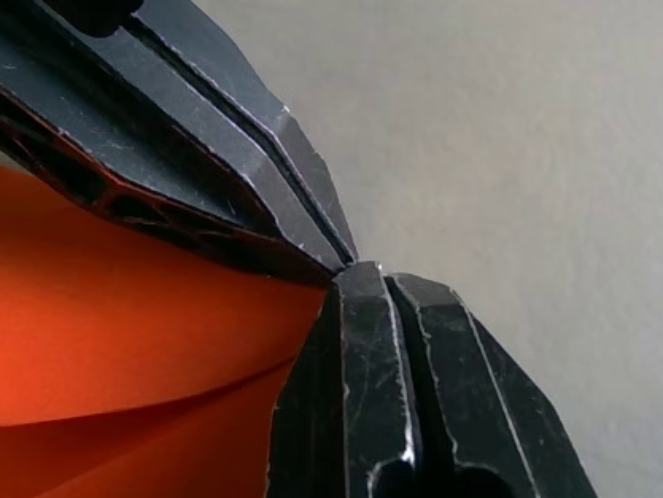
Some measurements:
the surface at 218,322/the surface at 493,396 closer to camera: The surface at 493,396.
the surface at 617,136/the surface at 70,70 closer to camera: The surface at 70,70.
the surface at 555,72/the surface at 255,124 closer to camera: The surface at 255,124.
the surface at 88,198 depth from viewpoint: 8.9 centimeters.
